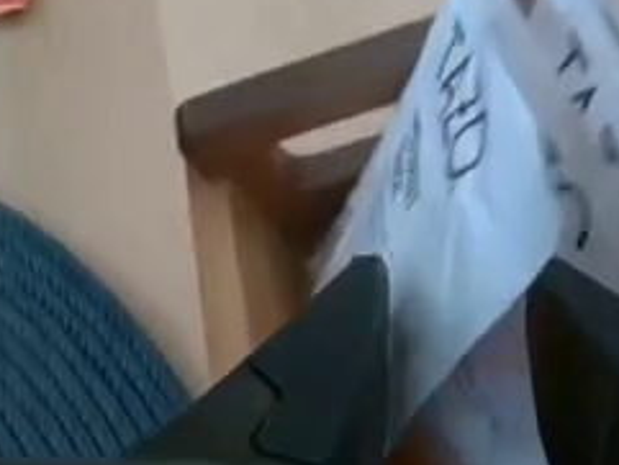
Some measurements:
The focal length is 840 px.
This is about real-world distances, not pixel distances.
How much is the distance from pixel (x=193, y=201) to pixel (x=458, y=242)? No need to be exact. About 8 centimeters
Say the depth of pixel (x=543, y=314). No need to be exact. About 10 centimeters
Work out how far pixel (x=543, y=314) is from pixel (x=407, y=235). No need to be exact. About 2 centimeters
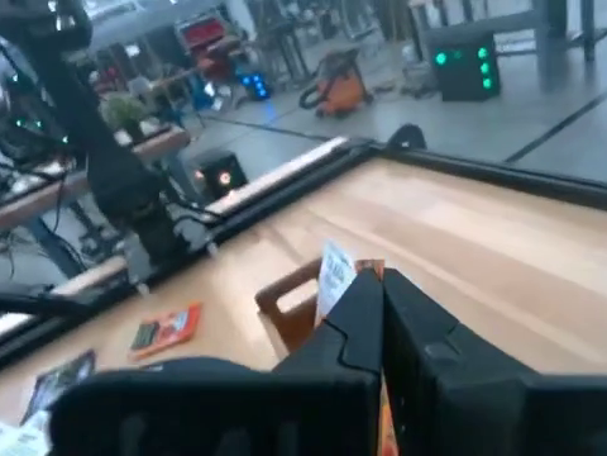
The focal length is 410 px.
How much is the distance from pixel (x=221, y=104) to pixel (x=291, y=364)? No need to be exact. About 460 centimeters
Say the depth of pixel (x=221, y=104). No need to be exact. About 439 centimeters
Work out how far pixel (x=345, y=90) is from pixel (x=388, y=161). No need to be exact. About 350 centimeters
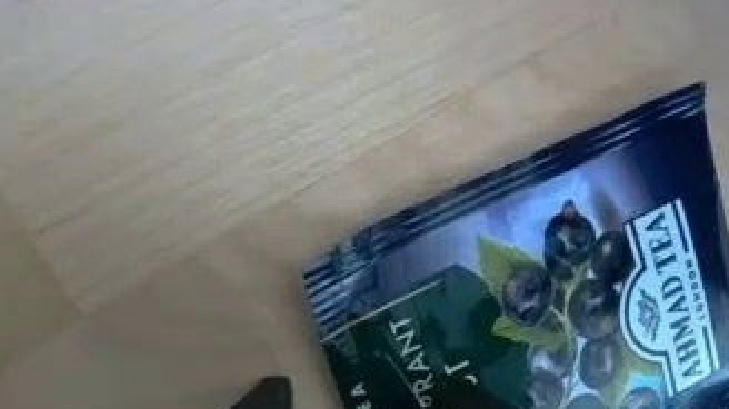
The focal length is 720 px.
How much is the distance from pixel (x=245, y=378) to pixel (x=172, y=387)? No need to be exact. About 1 centimeter
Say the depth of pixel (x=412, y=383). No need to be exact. About 11 centimeters
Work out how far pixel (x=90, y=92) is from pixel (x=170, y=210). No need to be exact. About 2 centimeters
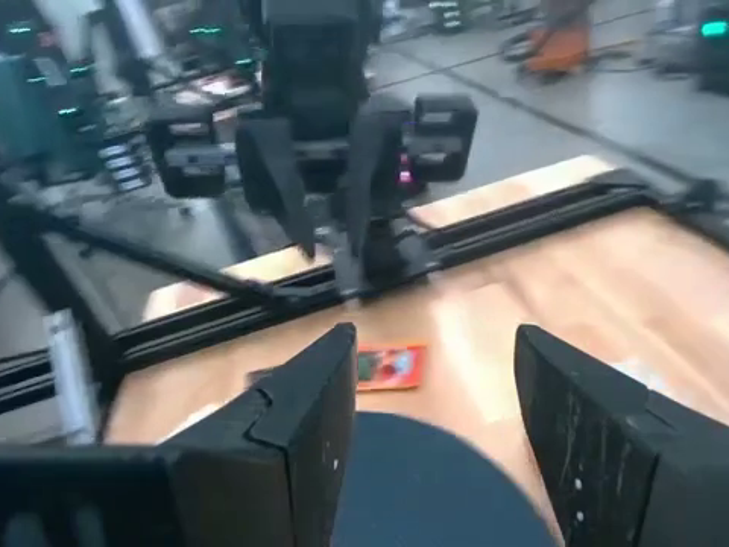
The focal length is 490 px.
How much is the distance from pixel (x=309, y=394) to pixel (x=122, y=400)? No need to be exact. About 60 centimeters
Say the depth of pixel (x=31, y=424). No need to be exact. About 59 centimeters
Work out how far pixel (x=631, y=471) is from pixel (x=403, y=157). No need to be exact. About 27 centimeters
